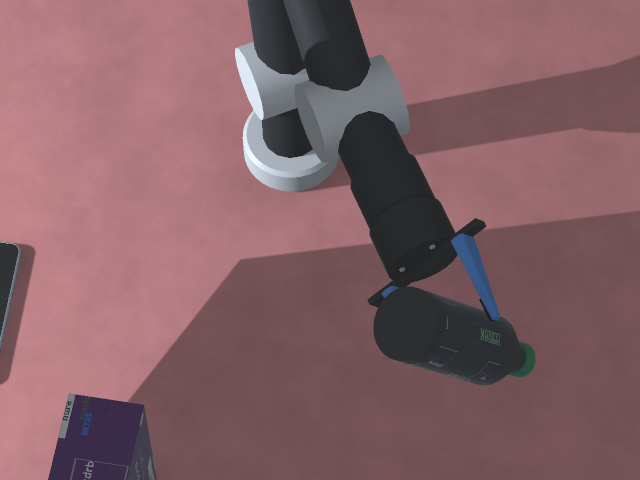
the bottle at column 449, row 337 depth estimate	2.22 meters.
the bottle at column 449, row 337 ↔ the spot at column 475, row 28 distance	0.66 meters.
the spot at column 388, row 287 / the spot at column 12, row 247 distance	0.50 meters.
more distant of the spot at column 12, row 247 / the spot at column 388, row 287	The spot at column 12, row 247.
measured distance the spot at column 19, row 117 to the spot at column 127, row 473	0.51 meters.
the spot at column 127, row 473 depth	2.40 meters.
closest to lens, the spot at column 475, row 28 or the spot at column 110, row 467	The spot at column 110, row 467.
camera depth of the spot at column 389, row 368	2.62 meters.
